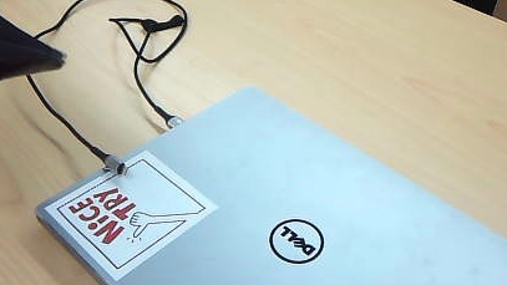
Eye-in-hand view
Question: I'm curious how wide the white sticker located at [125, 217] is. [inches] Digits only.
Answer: 3.5

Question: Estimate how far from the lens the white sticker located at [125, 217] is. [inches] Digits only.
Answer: 16.6

